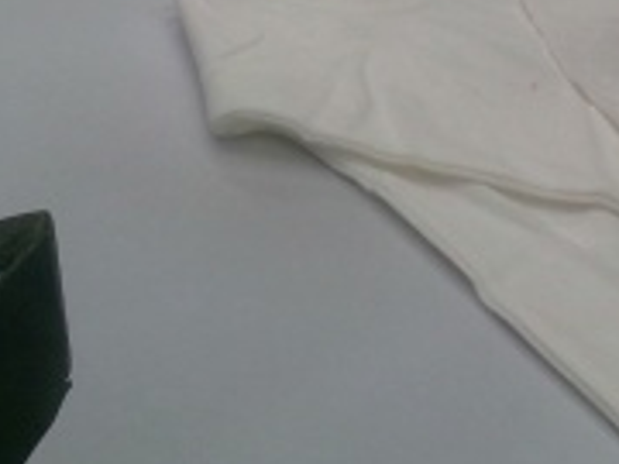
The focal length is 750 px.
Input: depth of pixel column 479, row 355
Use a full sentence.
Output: Pixel column 479, row 355 is at a depth of 21.1 centimeters.
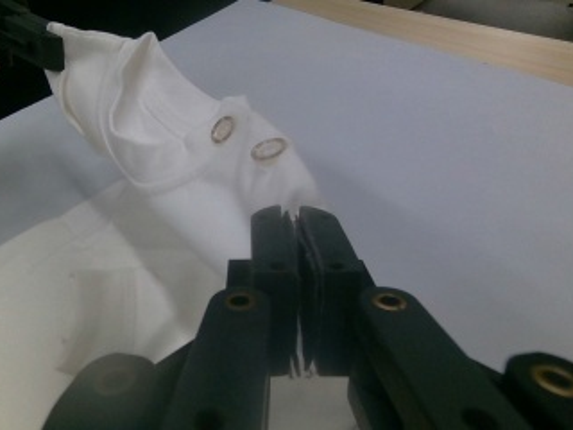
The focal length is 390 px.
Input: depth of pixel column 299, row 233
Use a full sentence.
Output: Pixel column 299, row 233 is at a depth of 9.9 centimeters.
